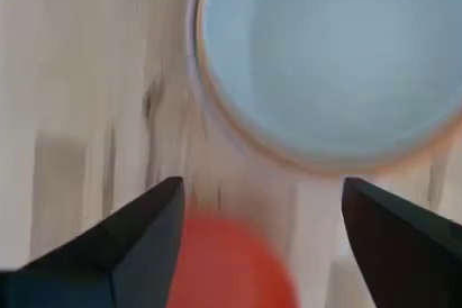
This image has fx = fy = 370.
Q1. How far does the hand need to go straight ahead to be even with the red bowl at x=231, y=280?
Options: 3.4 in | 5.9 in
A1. 5.9 in

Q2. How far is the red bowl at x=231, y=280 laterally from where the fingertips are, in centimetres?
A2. Left: 1.1 cm

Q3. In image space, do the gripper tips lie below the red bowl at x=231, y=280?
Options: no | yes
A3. no

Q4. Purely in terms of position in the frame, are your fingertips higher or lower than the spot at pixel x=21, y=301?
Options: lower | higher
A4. higher

